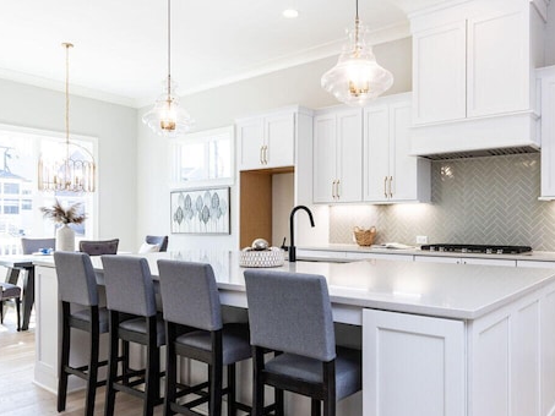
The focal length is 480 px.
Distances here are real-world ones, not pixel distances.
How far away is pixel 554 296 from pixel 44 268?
3.23 metres

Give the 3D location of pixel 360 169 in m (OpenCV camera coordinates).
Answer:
(0.87, -0.40, 4.90)

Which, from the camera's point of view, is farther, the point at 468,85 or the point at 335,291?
the point at 468,85

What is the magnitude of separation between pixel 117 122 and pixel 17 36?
8.40ft

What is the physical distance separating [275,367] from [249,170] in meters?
4.13

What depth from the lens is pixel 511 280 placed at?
6.91 ft

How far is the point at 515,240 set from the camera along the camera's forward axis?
4.17 metres

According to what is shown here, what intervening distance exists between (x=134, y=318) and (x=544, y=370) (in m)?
2.25

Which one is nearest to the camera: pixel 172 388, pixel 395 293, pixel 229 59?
pixel 395 293

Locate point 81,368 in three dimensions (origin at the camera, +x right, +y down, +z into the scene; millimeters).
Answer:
(-1282, 1059, 3205)

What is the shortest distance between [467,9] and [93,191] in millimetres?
5256

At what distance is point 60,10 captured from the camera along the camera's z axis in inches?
183

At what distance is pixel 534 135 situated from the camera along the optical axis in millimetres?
3719

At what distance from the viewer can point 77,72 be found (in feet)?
21.7

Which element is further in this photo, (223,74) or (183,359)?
(223,74)

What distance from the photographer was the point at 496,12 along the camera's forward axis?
12.4ft

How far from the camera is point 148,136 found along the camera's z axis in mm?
7882

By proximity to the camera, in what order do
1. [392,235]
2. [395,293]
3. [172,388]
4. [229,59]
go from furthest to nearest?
[229,59], [392,235], [172,388], [395,293]

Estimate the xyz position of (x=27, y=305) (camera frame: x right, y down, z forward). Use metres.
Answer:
(-2.64, 1.03, 5.22)

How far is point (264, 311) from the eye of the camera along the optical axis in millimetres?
1863

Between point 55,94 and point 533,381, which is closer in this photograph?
point 533,381

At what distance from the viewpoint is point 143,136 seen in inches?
314

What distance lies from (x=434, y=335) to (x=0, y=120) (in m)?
6.68
